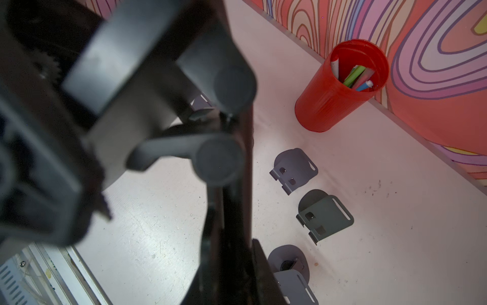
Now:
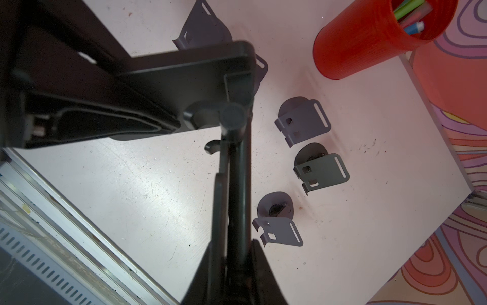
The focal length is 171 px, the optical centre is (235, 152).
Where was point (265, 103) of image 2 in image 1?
[260, 158]
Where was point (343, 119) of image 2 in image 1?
[339, 165]
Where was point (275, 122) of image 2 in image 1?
[270, 173]
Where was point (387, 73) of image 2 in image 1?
[369, 121]
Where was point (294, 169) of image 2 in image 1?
[297, 217]
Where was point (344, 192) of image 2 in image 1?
[362, 241]
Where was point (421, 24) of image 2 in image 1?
[369, 82]
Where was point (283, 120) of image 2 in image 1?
[277, 170]
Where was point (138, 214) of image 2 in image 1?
[144, 277]
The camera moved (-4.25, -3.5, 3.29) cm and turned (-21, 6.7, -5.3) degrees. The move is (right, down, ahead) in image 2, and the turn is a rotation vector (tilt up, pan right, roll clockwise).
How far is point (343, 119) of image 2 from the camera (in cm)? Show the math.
Match in image 1: (339, 165)
Lens distortion: small
With the camera's turn undone = (339, 165) rotated by (21, -6.7, 5.3) degrees = (317, 111)
Disparity in x = 317 − 343 = -26 px
Pixels from centre = 317 − 235 = 82 px
Depth = (focal length × move right − pixels from centre × move ahead) / disparity = (171 × (-4.25) − 82 × 3.29) / (-26) = (-726.75 − 269.78) / (-26) = -996.53 / (-26) = 38.3 cm
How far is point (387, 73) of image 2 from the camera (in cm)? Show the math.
Match in image 1: (369, 121)
Lens distortion: small, but non-square pixels can throw off triangulation
Estimated depth ≈ 39.0 cm
